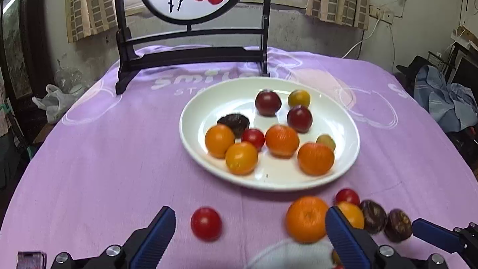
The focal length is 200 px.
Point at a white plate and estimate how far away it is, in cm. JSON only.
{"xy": [224, 98], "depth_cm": 34.1}
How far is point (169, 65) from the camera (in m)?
0.438
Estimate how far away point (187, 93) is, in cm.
36.6
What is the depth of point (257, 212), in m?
0.212
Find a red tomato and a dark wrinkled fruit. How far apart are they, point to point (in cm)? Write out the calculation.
Red tomato: pixel (205, 222), depth ≈ 17.5 cm
Dark wrinkled fruit: pixel (375, 216), depth ≈ 18.8 cm
Gap in the image plane ≈ 18.0 cm
Depth gap = 18.8 - 17.5 = 1.3 cm
Total distance = sqrt(gap in the image plane^2 + depth gap^2) = sqrt(18.0^2 + 1.3^2) = 18.0 cm
